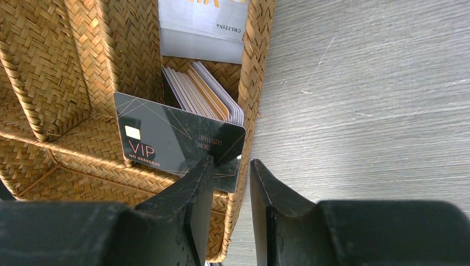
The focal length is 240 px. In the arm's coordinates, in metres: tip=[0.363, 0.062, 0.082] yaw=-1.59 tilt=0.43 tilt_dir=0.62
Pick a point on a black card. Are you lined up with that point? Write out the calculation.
Black card: pixel (170, 136)
Going straight down, the gripper lands at: (231, 161)
Gap right in the image: about -0.039 m
Gap up in the image: about 0.012 m
Image right, in the arm's axes = (cos(yaw), sin(yaw)) = (cos(-1.59), sin(-1.59)) = (-0.019, -1.000)
Image up, in the arm's axes = (-sin(yaw), cos(yaw)) = (1.000, -0.019)
Move = gap right * image right + gap up * image up = -0.039 * (-0.019, -1.000) + 0.012 * (1.000, -0.019) = (0.013, 0.039) m
New position = tip + move = (0.363, 0.062) + (0.013, 0.039) = (0.376, 0.101) m
Length of the move = sqrt(0.013^2 + 0.039^2) = 0.041 m
Lined up (within 0.02 m)? 0.041 >= 0.02, so no
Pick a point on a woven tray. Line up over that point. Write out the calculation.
Woven tray: pixel (80, 50)
Going straight down, the gripper lands at: (231, 161)
Gap right in the image: about -0.159 m
Gap up in the image: about 0.046 m
Image right, in the arm's axes = (cos(yaw), sin(yaw)) = (cos(-1.59), sin(-1.59)) = (-0.019, -1.000)
Image up, in the arm's axes = (-sin(yaw), cos(yaw)) = (1.000, -0.019)
Move = gap right * image right + gap up * image up = -0.159 * (-0.019, -1.000) + 0.046 * (1.000, -0.019) = (0.049, 0.158) m
New position = tip + move = (0.363, 0.062) + (0.049, 0.158) = (0.412, 0.220) m
Length of the move = sqrt(0.049^2 + 0.158^2) = 0.165 m
Lined up to begin with (within 0.02 m)? 0.165 >= 0.02, so no
